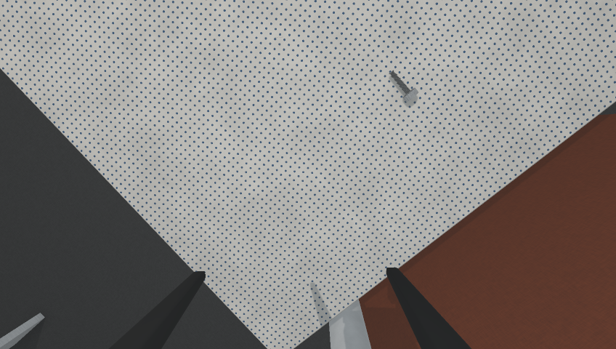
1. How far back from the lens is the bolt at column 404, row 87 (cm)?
36.7 cm
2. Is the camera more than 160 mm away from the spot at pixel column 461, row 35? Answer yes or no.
yes
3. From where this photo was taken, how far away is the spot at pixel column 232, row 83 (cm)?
38.4 cm
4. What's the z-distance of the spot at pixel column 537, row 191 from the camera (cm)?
80.7 cm
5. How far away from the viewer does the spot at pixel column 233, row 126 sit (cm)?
39.2 cm
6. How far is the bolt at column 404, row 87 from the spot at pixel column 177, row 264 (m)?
1.328 m
